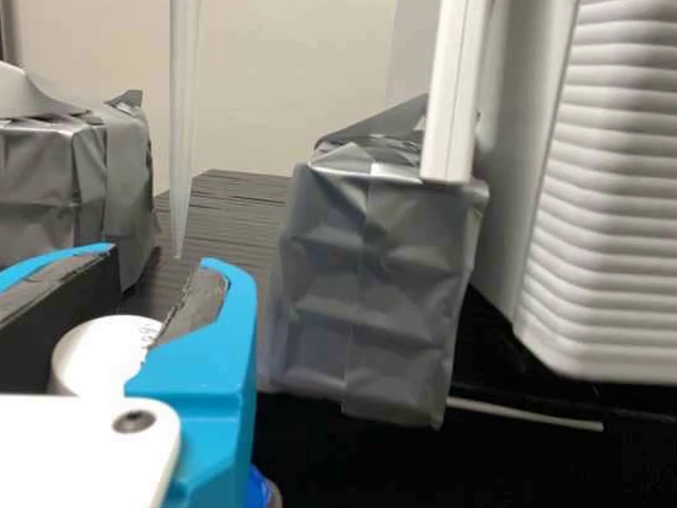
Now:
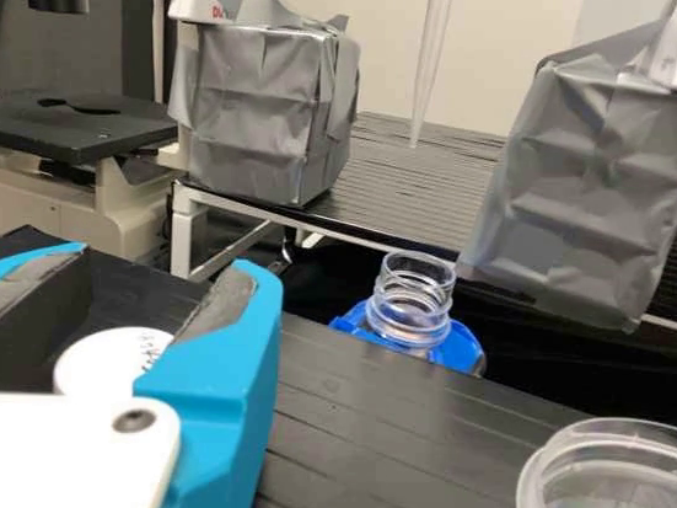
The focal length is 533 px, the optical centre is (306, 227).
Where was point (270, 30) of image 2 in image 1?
[11, 126]
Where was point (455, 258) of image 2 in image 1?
hidden
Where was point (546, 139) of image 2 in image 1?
[313, 237]
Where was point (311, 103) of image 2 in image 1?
[71, 207]
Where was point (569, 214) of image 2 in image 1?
[353, 313]
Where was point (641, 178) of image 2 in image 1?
[413, 271]
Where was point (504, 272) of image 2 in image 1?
[302, 380]
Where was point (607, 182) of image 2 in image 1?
[382, 277]
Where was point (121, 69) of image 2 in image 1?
out of view
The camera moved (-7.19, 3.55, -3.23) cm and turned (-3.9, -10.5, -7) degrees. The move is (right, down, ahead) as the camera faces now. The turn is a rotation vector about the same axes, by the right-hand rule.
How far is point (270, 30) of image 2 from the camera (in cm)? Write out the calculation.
In image 1: (11, 126)
Lens distortion: small
With the camera's turn undone = (11, 126) rotated by (3.9, 10.5, 7) degrees = (139, 70)
Parallax in x = 139 − 270 = -131 px
Pixels from centre = 139 − 306 = -167 px
Depth = (focal length × move right − pixels from centre × move ahead) ÷ parallax = (533 × (-7.19) − (-167) × (-3.23)) ÷ (-131) = (-3832.27 − 539.41) ÷ (-131) = -4371.68 ÷ (-131) = 33.4 cm
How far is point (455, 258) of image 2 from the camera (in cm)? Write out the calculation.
In image 1: hidden, so can't triangulate
Estimated depth ≈ 33.6 cm
